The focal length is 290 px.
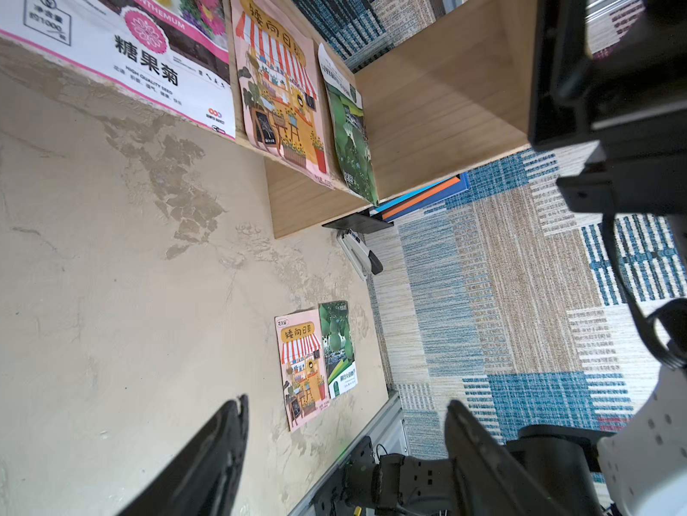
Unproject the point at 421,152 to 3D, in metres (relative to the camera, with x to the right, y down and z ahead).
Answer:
(0.107, -0.136, 0.392)

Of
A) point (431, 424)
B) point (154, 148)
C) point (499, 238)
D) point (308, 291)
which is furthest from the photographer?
point (431, 424)

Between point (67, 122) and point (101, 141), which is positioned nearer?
point (67, 122)

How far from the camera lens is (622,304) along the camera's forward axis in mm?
577

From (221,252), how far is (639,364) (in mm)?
801

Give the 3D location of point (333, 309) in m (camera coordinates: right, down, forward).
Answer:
(-0.023, 0.105, 0.637)

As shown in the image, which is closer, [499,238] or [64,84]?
[64,84]

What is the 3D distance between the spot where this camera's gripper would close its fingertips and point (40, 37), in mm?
188

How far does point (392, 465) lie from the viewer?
51.9 centimetres

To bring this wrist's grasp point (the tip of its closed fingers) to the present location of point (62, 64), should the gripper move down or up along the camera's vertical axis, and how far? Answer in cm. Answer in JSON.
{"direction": "up", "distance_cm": 13.0}

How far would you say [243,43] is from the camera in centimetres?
22.9

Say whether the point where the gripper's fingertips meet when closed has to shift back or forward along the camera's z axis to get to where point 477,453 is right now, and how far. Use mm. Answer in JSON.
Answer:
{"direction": "back", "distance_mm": 18}

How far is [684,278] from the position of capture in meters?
0.528

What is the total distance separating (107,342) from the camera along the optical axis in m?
0.293

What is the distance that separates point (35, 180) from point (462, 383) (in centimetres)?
83.8

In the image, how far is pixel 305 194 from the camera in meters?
0.502

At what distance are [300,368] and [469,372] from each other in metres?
0.458

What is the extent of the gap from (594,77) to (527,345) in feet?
2.367

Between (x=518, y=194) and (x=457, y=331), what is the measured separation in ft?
1.134

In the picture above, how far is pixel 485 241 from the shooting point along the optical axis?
710mm

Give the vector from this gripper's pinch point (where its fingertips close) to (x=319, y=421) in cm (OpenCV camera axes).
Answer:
(-4.5, 22.7, 43.0)

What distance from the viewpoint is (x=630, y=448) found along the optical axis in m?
0.255

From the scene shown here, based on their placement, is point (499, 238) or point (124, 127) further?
point (499, 238)

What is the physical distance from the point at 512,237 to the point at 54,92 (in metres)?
0.808

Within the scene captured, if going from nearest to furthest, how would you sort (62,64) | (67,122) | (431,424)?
1. (62,64)
2. (67,122)
3. (431,424)

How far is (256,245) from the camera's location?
492 millimetres

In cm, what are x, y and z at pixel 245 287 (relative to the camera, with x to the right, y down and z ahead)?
(-15.3, 4.3, 45.3)
